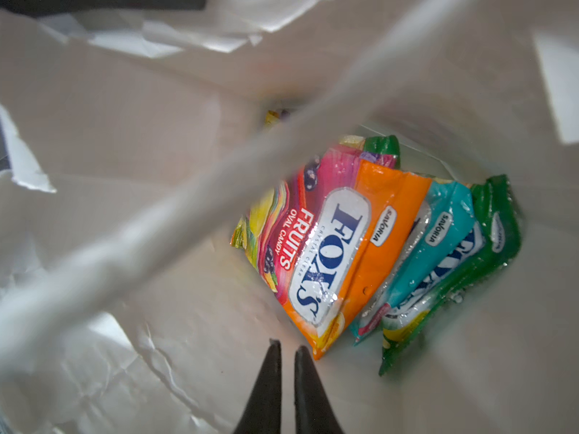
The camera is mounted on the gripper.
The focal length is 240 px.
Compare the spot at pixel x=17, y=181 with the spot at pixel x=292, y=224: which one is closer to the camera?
spot at pixel x=17, y=181

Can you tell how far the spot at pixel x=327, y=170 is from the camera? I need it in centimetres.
16.1

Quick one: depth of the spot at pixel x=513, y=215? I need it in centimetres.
13.5

